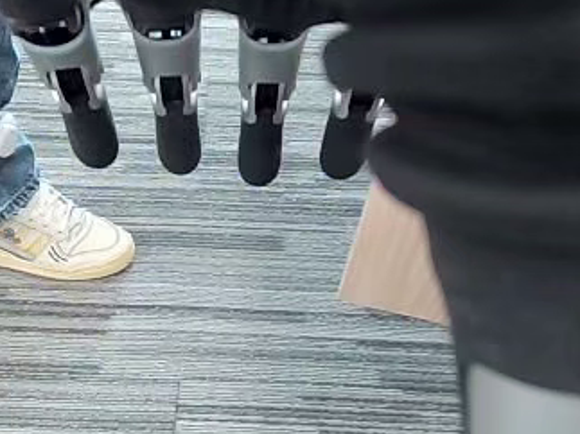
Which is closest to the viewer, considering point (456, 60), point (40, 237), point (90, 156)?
point (456, 60)

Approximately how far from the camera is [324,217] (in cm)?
74.9

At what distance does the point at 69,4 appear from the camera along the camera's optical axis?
0.351ft

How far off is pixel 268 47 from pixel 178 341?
18.73 inches

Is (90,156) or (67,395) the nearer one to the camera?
(90,156)

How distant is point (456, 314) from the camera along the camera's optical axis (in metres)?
0.077

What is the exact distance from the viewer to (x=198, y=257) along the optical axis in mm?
681

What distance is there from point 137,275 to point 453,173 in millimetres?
619

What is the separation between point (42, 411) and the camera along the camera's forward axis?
19.63 inches

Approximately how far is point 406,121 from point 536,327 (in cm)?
2.8

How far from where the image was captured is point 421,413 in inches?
21.40

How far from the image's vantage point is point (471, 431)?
82mm

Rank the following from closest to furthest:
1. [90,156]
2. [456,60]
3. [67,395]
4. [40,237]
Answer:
[456,60] → [90,156] → [67,395] → [40,237]

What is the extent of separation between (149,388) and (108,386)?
4.2 centimetres

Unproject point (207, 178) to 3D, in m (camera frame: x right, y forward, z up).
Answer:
(-0.115, 0.784, 0.053)

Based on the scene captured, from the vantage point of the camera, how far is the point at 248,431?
1.672 feet

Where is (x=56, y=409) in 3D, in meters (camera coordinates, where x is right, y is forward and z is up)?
(-0.225, 0.502, -0.187)

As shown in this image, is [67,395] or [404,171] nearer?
[404,171]

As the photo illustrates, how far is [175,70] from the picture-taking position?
6.52 inches

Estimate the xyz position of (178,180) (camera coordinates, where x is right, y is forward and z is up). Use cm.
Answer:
(-15.4, 77.6, 5.1)

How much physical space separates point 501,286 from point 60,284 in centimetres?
63.3

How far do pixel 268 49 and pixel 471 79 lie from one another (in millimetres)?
103

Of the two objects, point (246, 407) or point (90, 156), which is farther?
point (246, 407)
